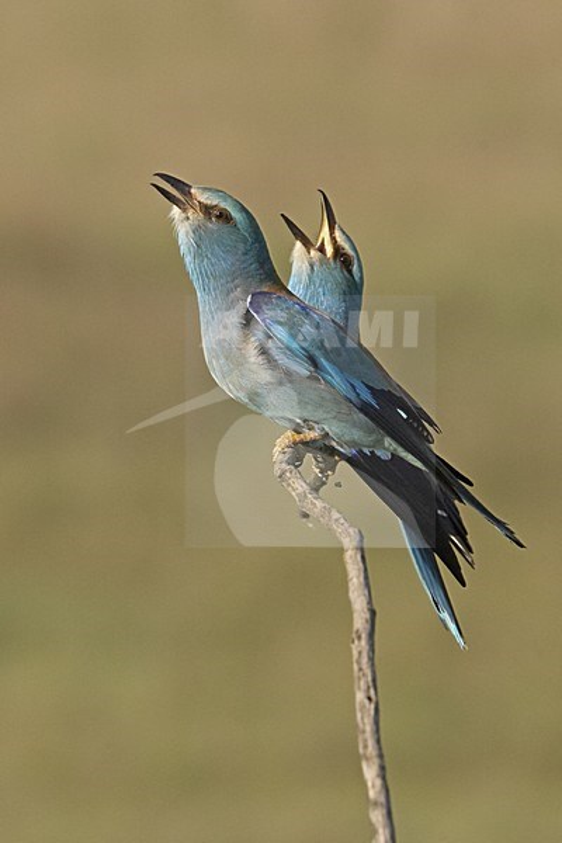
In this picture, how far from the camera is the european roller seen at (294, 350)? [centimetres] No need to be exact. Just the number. 174
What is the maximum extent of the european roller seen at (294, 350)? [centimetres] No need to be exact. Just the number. 29
